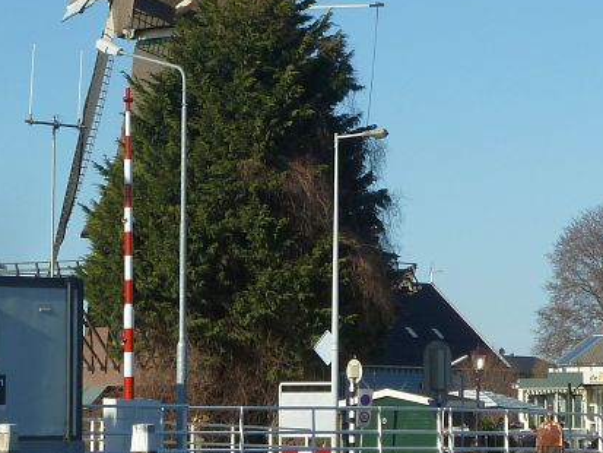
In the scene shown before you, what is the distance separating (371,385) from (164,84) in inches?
738

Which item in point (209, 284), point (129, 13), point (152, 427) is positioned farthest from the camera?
point (129, 13)

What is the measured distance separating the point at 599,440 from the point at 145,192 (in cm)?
1712

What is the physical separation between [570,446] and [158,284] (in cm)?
1451

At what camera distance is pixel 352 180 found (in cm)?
5390

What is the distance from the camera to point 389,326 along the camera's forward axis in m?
54.2

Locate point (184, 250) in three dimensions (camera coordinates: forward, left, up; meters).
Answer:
(41.47, 2.38, -0.49)

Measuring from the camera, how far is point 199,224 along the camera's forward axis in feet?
166

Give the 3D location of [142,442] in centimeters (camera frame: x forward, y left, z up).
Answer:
(2698, 210, -285)

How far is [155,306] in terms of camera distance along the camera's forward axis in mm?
51645

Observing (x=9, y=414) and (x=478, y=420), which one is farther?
(x=478, y=420)

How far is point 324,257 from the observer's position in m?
51.1

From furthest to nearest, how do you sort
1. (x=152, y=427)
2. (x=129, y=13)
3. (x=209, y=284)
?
(x=129, y=13)
(x=209, y=284)
(x=152, y=427)

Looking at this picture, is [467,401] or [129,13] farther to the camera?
[129,13]

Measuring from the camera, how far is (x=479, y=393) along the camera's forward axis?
57.4m

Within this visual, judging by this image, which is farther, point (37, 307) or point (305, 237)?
point (305, 237)

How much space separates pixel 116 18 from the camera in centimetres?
6589

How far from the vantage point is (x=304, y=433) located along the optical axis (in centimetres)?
3380

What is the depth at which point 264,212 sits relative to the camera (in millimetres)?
50789

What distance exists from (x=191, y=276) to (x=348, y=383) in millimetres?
5081

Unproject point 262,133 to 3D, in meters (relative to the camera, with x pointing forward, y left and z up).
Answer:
(51.76, 1.00, 2.37)

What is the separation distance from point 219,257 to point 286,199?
7.47 feet

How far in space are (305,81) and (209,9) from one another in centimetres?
314
